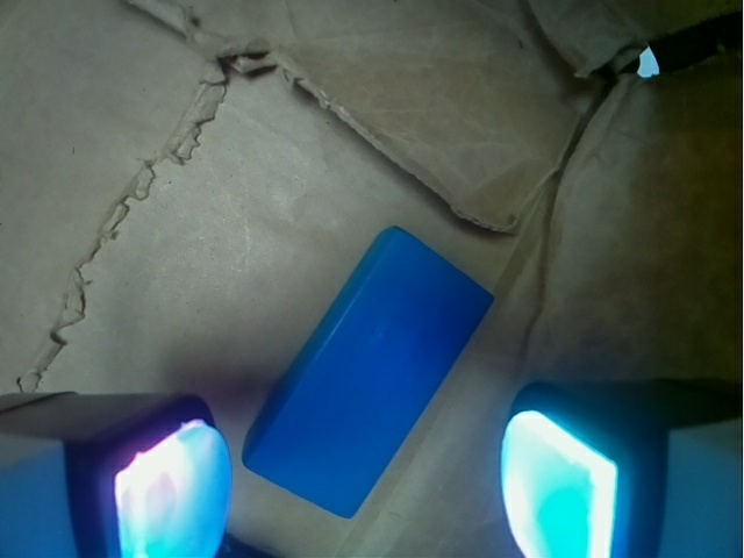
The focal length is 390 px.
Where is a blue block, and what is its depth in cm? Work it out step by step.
Pixel: (363, 380)
Opposite edges: (290, 490), (442, 258)
Size in pixels = sqrt((442 - 290)^2 + (490 - 258)^2) = 277 px
Physical size: about 6.3 cm
Distance = focal length * physical size / size in pixels = 390 * 6.3 / 277 = 8.9 cm
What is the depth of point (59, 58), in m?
0.088
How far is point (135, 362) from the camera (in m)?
0.093
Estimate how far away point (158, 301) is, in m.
0.093
